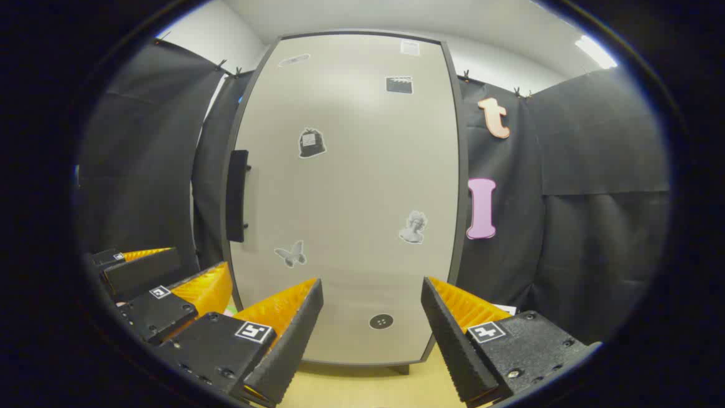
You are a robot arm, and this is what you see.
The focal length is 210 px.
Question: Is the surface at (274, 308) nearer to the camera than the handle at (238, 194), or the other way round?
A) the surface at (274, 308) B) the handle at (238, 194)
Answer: A

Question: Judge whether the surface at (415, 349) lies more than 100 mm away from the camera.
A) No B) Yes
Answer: B

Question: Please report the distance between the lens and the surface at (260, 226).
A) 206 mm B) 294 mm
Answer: B

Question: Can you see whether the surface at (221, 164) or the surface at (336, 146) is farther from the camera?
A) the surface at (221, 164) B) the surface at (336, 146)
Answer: A

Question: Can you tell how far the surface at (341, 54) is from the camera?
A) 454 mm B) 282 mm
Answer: B

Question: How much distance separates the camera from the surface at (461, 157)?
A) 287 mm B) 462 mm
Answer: A

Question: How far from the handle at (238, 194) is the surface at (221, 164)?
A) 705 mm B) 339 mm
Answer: A

